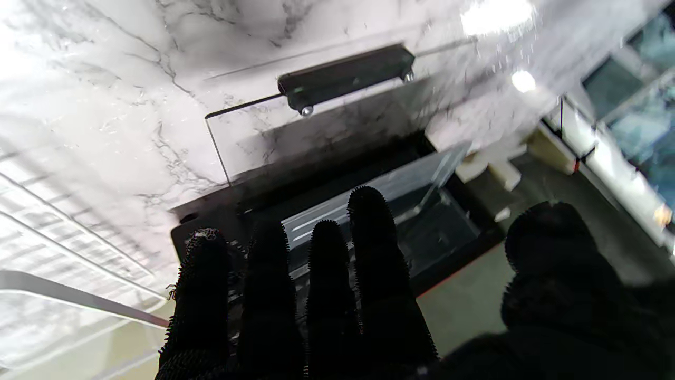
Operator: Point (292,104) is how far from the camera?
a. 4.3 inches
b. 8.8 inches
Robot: b
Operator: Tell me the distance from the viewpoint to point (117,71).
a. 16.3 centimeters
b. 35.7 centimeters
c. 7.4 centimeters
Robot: a
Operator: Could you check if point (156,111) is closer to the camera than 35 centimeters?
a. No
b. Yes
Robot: b
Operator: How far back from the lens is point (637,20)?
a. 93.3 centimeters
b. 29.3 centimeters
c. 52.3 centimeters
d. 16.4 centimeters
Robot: c
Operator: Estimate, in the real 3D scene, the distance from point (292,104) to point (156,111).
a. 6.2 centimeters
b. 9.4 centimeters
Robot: b
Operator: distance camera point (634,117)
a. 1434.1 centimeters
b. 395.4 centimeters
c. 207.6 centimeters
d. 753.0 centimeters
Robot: c
